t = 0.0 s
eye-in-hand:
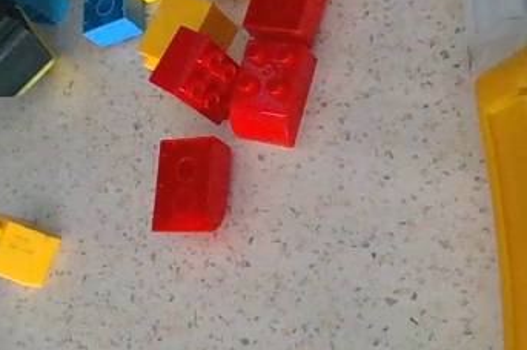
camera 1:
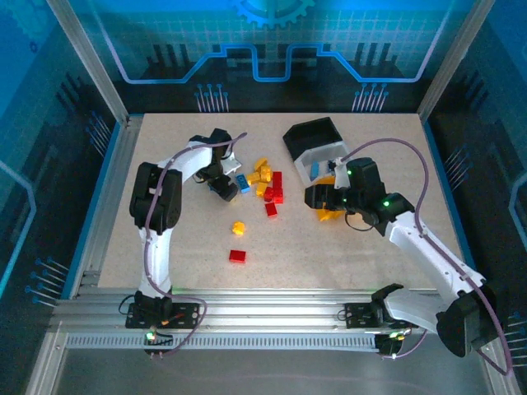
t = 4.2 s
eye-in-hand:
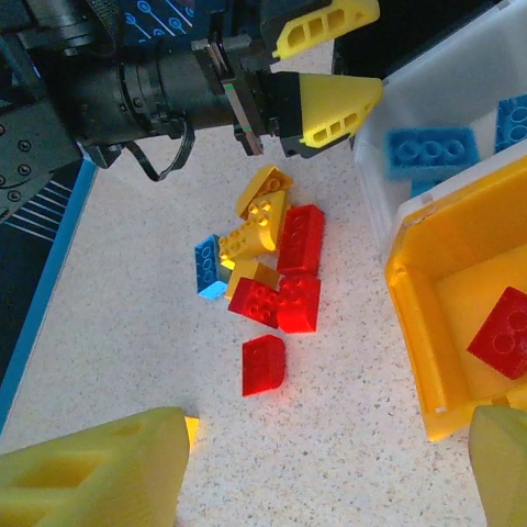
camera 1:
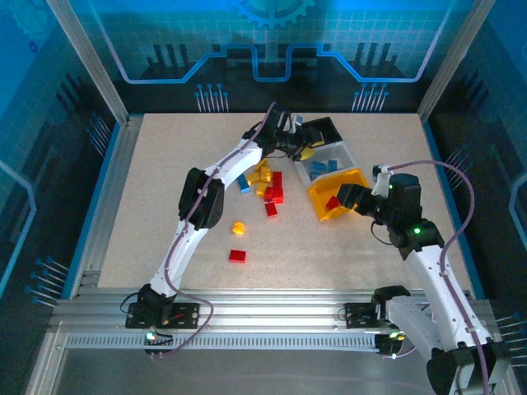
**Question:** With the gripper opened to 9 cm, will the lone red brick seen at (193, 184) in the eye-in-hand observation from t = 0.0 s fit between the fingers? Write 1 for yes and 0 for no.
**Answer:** 1

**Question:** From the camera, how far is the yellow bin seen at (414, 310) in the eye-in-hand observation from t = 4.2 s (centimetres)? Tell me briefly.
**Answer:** I'd say 27 cm.

